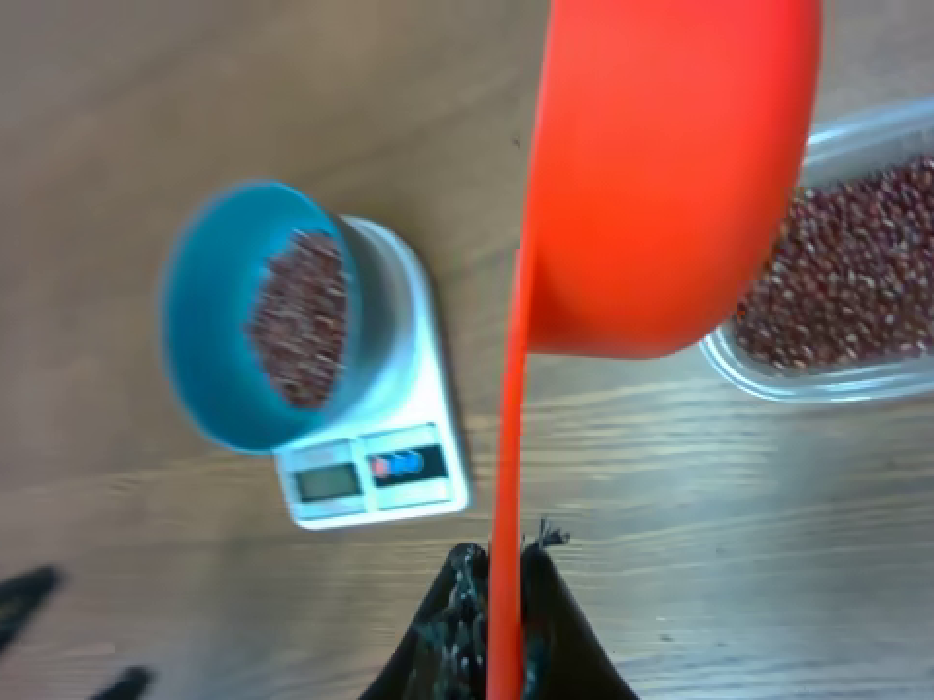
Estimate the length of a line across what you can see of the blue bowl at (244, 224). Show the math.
True size ≈ 16.8 cm
Edges: (261, 181), (261, 452)
Size in the image = 452 − 181 = 271 px
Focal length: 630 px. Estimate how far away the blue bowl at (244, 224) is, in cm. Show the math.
Depth = focal length × true size ÷ size in the image = 630 × 16.8 ÷ 271 = 39.1 cm
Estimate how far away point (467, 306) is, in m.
0.441
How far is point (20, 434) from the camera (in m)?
0.673
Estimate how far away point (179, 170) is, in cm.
57.4
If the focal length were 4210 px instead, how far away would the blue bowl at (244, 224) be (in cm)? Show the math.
Depth = focal length × true size ÷ size in the image = 4210 × 16.8 ÷ 271 = 261.0 cm
